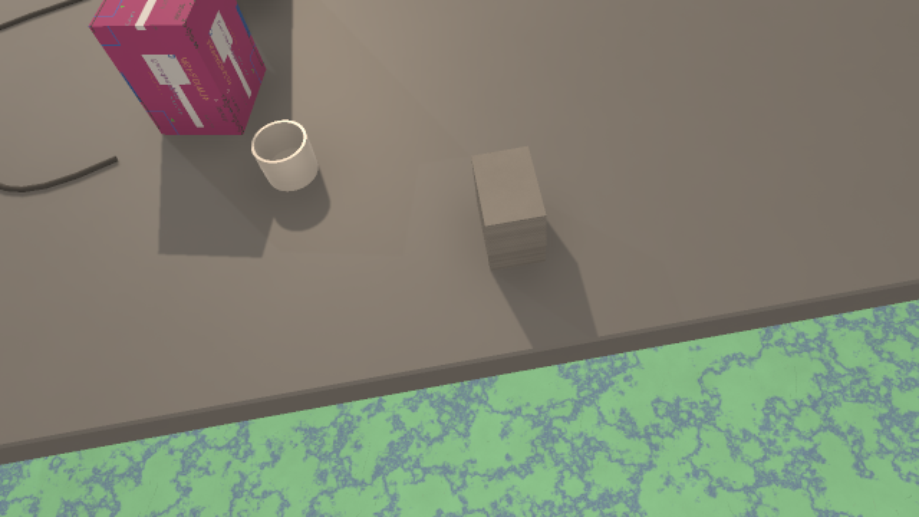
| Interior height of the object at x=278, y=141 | 1.1 inches |
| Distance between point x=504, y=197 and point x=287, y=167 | 6.7 inches |
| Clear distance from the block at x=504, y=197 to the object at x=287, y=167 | 5.0 inches |
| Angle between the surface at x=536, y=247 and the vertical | 0° |
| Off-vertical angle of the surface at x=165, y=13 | 90° |
